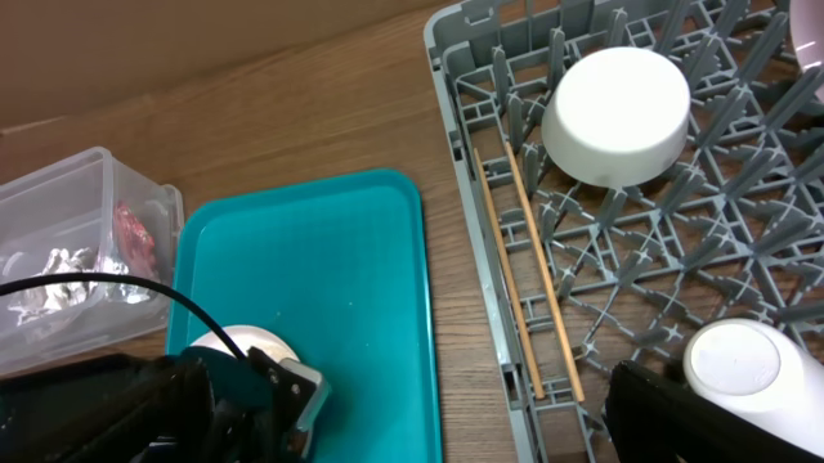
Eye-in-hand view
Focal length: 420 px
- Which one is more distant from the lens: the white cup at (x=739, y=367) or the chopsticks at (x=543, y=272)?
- Out of the white cup at (x=739, y=367) and the chopsticks at (x=543, y=272), the one further from the camera is the chopsticks.
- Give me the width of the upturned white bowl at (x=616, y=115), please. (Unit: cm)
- From the image, the width of the upturned white bowl at (x=616, y=115) is estimated at 10.5 centimetres.
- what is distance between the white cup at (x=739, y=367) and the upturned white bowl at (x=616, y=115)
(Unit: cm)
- The white cup at (x=739, y=367) and the upturned white bowl at (x=616, y=115) are 19.3 centimetres apart.
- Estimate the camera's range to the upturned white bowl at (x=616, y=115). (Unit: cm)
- The z-distance from the camera to the upturned white bowl at (x=616, y=115) is 32.6 centimetres.
